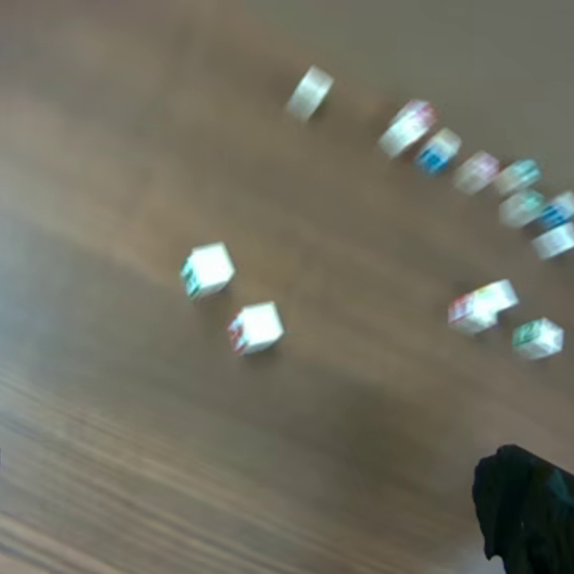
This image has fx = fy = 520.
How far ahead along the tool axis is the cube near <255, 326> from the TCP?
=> Roughly 29.4cm ahead of the tips.
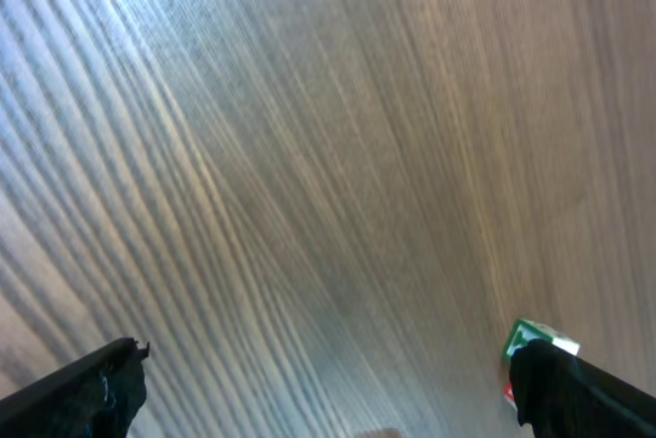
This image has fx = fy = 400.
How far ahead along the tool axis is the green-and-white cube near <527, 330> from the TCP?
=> Roughly 13.9cm ahead of the tips.
